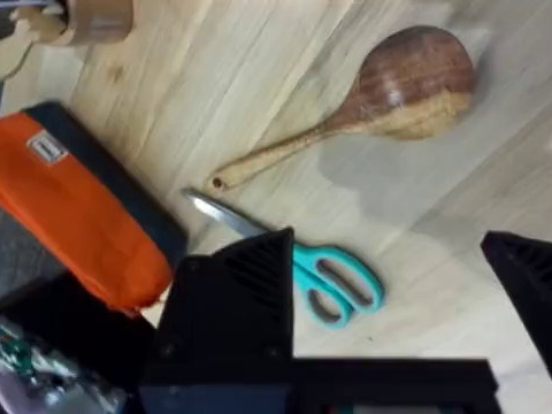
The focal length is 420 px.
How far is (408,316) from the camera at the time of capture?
35.1 cm

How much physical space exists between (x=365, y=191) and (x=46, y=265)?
2.499 meters

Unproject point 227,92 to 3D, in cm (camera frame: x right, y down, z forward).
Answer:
(-4.1, -9.6, 35.4)

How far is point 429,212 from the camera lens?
0.310m

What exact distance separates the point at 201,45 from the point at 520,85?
240 millimetres

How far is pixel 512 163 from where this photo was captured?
0.895ft

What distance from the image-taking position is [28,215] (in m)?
0.378

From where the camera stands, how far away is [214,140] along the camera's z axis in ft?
1.240

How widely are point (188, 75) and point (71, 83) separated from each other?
14.6 cm

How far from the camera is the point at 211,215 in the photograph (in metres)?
0.403

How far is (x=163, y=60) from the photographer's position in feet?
1.221

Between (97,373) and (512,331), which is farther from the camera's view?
(97,373)

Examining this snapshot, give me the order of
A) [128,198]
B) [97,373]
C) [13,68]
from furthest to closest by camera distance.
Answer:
[97,373] > [128,198] > [13,68]

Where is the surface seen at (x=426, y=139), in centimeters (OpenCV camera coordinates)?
(10.6, -4.7, 29.2)

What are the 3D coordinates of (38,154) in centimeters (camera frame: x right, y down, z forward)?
(-22.8, -5.0, 41.3)

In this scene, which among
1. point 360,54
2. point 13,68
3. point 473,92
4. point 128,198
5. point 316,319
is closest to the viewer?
point 473,92

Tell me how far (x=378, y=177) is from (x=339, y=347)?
0.581 feet

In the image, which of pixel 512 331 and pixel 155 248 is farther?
pixel 155 248

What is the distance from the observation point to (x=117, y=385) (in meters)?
1.503

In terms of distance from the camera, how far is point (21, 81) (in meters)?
0.467

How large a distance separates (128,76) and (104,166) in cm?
9.3

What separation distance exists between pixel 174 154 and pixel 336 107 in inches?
6.72

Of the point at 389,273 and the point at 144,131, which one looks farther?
the point at 144,131
